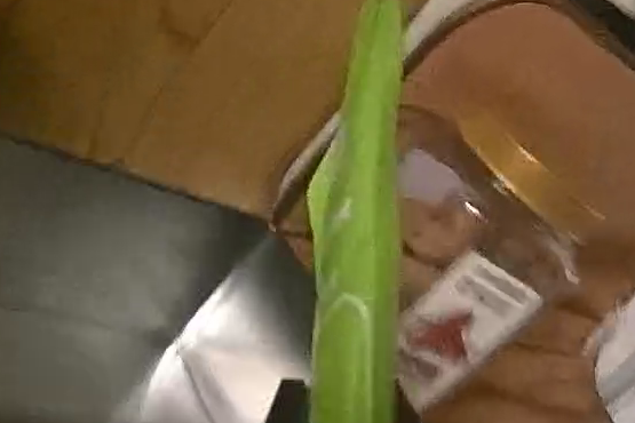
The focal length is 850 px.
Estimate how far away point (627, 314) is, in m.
0.716
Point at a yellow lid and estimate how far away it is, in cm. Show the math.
Location: (524, 176)
Edge pixels: (461, 115), (585, 232)
Span in the image = sqrt((585 - 461)^2 + (232 - 115)^2) = 170 px
True span ≈ 8.5 cm
Depth = focal length * true span / span in the image = 850 * 8.5 / 170 = 42.5 cm
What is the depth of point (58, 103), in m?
0.386
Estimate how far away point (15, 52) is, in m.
0.358
